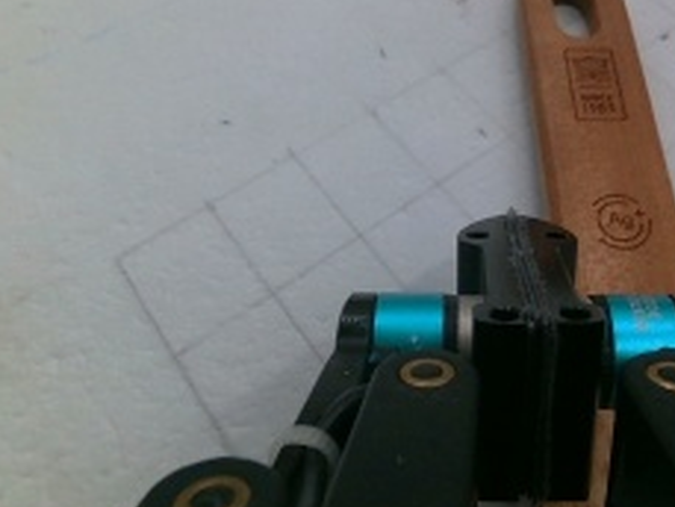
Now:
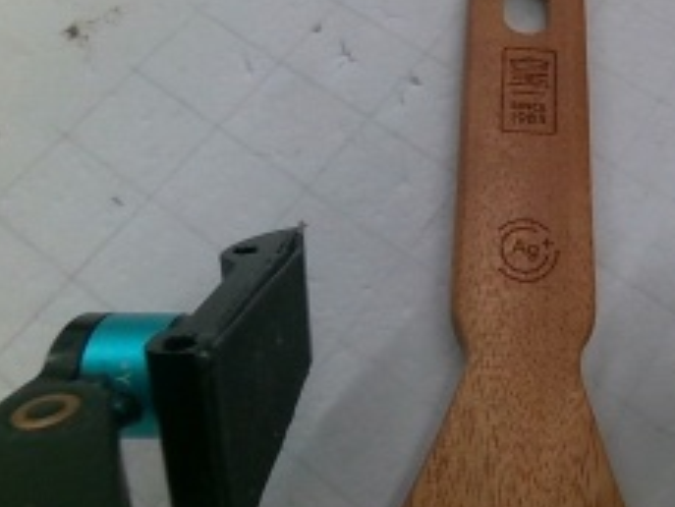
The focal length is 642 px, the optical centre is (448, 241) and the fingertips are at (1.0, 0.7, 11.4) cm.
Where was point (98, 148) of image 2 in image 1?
[469, 87]
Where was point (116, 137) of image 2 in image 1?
[485, 81]
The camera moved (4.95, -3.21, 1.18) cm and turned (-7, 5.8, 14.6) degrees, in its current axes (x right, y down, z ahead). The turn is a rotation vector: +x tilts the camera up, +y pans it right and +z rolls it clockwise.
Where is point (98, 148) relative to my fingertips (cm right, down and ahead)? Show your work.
Same point in image 1: (469, 87)
Lens distortion: small
Corrected for the turn = (469, 87) rotated by (7, -5.8, -14.6) degrees = (353, 9)
Disparity in x = 353 - 98 = 255 px
Pixels from centre = 353 - 448 = -95 px
Depth = (focal length * move right - pixels from centre * move ahead) / disparity = (642 * 4.95 - (-95) * 1.18) / 255 = (3177.9 - (-112.1)) / 255 = 3290 / 255 = 12.9 cm
Right of the camera = (x - centre x) * depth / focal length = (98 - 448) * 12.9 / 642 = -7.0 cm
Down from the camera = (y - centre y) * depth / focal length = (148 - 241) * 12.9 / 642 = -1.9 cm
From the fingertips = (right, down, depth) - fingertips = (-7.0, -1.9, 12.9) - (1.0, 0.7, 11.4) = (-8.0, -2.6, 1.5) cm
Would closing now pinch that exact spot? no
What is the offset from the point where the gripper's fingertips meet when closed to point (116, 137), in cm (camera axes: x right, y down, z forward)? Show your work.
Same point in image 1: (485, 81)
Lens distortion: small
Corrected for the turn = (485, 81) rotated by (7, -5.8, -14.6) degrees = (367, -1)
Disparity in x = 367 - 116 = 251 px
Pixels from centre = 367 - 448 = -81 px
Depth = (focal length * move right - pixels from centre * move ahead) / disparity = (642 * 4.95 - (-81) * 1.18) / 251 = (3177.9 - (-95.58)) / 251 = 3273.48 / 251 = 13.0 cm
Right of the camera = (x - centre x) * depth / focal length = (116 - 448) * 13.0 / 642 = -6.7 cm
Down from the camera = (y - centre y) * depth / focal length = (137 - 241) * 13.0 / 642 = -2.1 cm
From the fingertips = (right, down, depth) - fingertips = (-6.7, -2.1, 13.0) - (1.0, 0.7, 11.4) = (-7.7, -2.8, 1.6) cm
Would closing now pinch that exact spot? no
